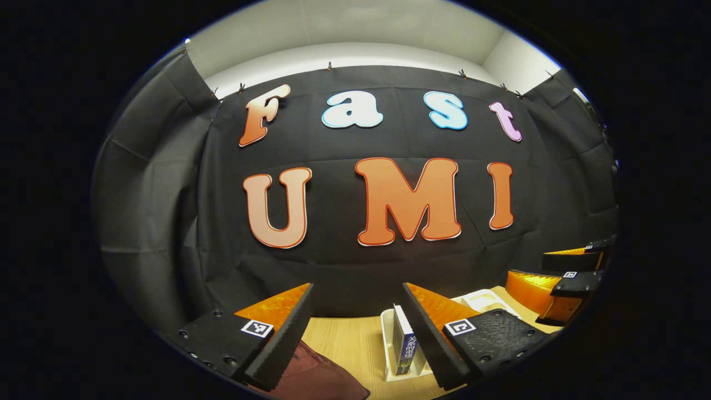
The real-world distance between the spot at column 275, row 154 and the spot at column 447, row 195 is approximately 67cm.
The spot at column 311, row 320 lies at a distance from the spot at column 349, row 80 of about 124cm.
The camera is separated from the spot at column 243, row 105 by 67cm.
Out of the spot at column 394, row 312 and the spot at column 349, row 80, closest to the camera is the spot at column 394, row 312.
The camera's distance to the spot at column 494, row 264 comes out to 59cm.
